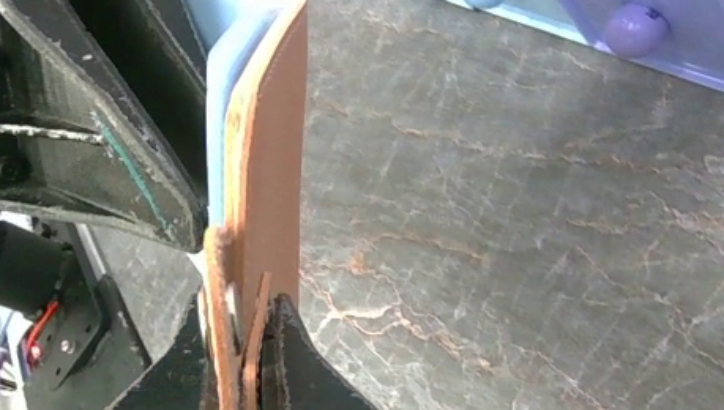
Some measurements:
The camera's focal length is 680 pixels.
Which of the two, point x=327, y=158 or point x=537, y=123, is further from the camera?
Point x=327, y=158

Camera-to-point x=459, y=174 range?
31.8 cm

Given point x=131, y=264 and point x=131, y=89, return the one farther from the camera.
Point x=131, y=264

